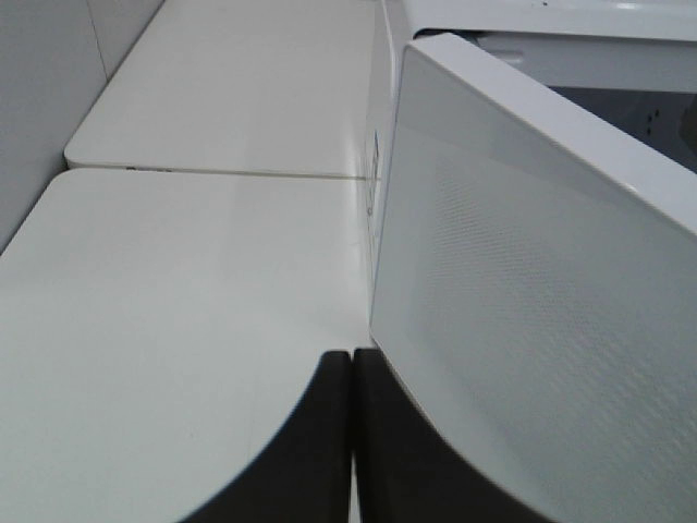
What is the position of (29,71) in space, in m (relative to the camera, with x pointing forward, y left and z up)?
(0.623, 0.363, 0.191)

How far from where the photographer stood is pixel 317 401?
0.093 meters

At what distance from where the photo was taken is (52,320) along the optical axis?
1.579 feet

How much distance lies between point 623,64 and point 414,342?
0.218 m

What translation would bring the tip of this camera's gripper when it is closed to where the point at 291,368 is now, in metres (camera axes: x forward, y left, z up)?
(0.330, 0.046, -0.078)

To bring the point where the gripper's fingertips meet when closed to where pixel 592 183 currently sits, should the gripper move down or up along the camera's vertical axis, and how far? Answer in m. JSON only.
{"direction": "up", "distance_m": 0.053}

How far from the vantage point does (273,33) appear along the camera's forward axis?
1006mm

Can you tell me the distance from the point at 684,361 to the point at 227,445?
311 millimetres

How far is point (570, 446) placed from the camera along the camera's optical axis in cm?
26.2

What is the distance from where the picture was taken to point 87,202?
0.611m

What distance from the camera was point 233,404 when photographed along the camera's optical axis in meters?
0.423

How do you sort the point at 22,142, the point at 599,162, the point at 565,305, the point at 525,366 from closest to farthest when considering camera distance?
the point at 599,162 < the point at 565,305 < the point at 525,366 < the point at 22,142

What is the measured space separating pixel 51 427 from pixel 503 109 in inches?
15.25

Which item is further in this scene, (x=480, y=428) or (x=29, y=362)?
(x=29, y=362)

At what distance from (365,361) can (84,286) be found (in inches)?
18.76

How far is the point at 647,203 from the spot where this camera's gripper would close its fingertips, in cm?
13.5

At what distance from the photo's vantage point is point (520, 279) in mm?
262

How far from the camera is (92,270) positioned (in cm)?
53.0

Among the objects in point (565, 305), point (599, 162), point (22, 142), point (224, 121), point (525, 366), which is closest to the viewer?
point (599, 162)

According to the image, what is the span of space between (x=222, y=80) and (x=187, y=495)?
65.4cm

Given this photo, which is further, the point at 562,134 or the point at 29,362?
the point at 29,362

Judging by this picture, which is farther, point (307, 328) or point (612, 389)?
point (307, 328)

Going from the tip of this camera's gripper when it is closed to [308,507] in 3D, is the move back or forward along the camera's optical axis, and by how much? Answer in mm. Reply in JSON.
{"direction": "back", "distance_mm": 57}

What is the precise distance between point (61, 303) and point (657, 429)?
477mm

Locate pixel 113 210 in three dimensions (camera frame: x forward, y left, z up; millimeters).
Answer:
(601, 258, 30)

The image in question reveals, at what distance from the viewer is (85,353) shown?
0.456m

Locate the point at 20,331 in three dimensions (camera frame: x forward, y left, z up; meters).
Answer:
(0.471, 0.283, -0.081)
